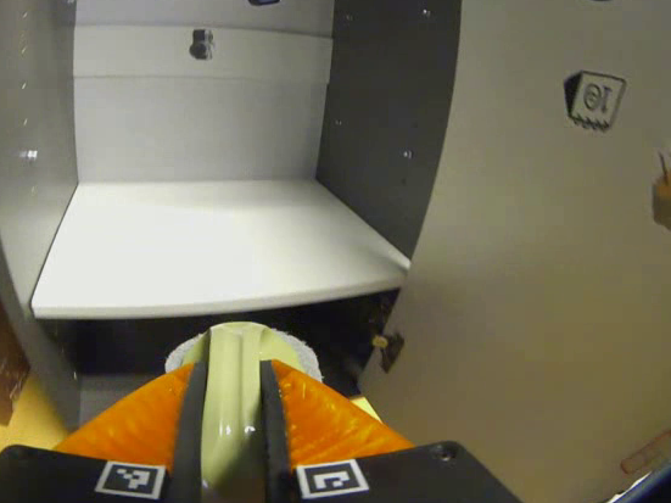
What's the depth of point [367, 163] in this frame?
49.3 cm
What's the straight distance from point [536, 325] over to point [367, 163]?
31.7 cm
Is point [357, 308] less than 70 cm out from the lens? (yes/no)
Yes
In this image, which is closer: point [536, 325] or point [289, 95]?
Point [536, 325]
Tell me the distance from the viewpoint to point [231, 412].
10.7 cm
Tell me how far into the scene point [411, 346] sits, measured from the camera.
40.9 cm
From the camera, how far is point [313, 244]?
44.1 cm
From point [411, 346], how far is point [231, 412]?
32.8 cm
